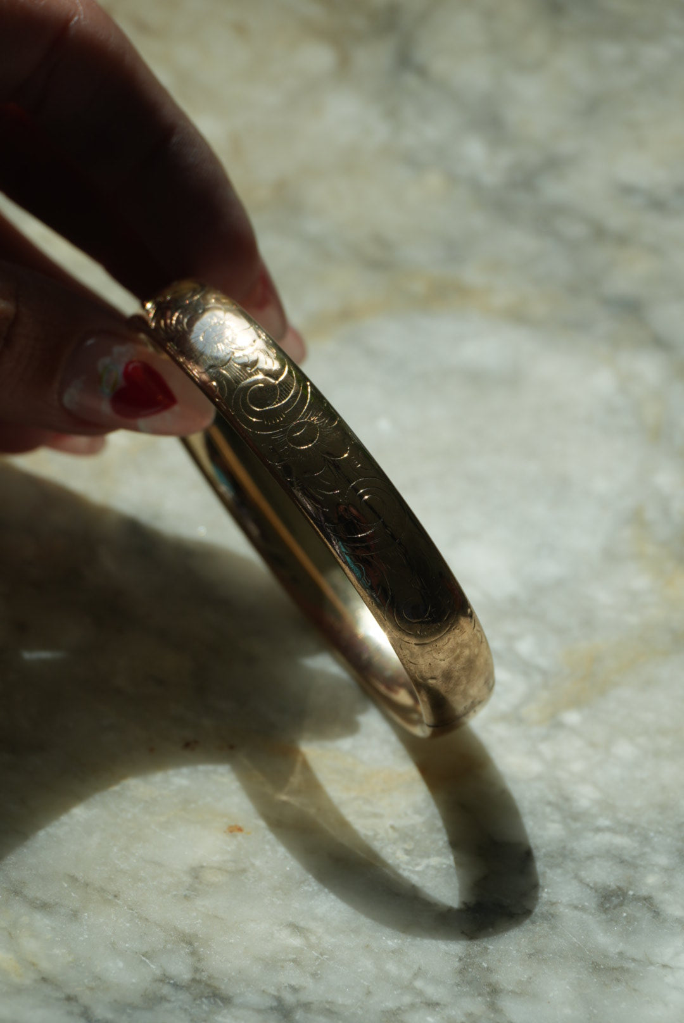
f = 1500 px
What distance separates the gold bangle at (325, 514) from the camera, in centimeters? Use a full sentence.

The camera is separated from the gold bangle at (325, 514) by 17.3 cm.

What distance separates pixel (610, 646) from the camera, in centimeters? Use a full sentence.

The camera is separated from pixel (610, 646) by 20.8 cm.

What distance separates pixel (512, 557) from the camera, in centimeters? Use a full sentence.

The camera is separated from pixel (512, 557) by 22.1 cm.

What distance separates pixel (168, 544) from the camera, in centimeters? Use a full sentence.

The camera is separated from pixel (168, 544) by 22.3 cm.

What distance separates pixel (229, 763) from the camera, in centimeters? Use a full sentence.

The camera is separated from pixel (229, 763) by 19.3 cm.

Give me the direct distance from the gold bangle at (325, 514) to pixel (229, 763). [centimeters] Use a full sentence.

A string stretched from the gold bangle at (325, 514) to pixel (229, 763) would measure 4.0 cm.

